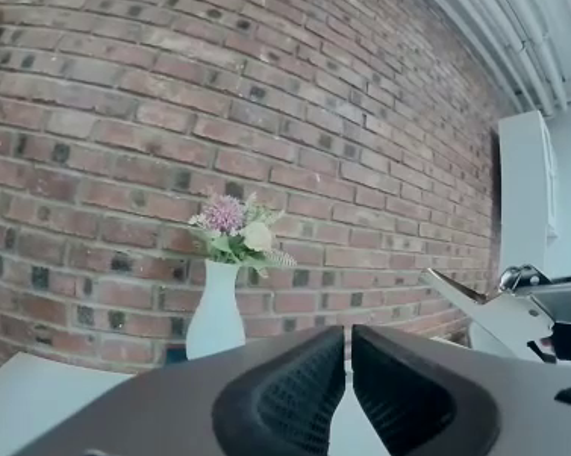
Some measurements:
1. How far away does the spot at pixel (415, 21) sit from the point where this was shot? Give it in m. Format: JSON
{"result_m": 0.746}
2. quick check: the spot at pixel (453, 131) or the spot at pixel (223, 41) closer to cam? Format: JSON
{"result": "spot at pixel (223, 41)"}
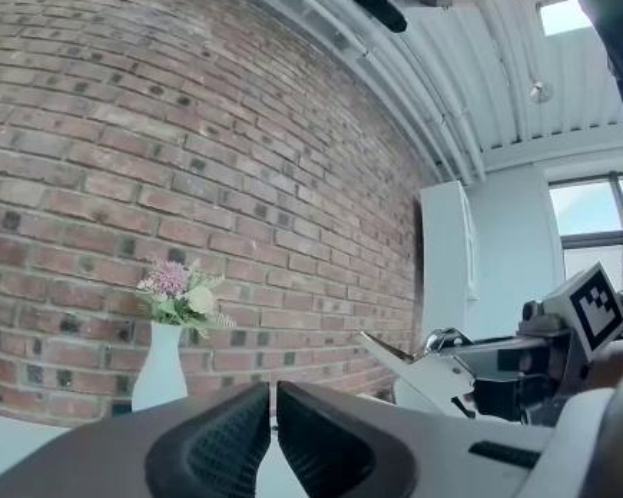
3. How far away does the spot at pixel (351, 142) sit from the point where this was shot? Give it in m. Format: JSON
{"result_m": 1.053}
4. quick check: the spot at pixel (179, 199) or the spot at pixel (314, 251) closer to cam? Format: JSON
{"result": "spot at pixel (179, 199)"}
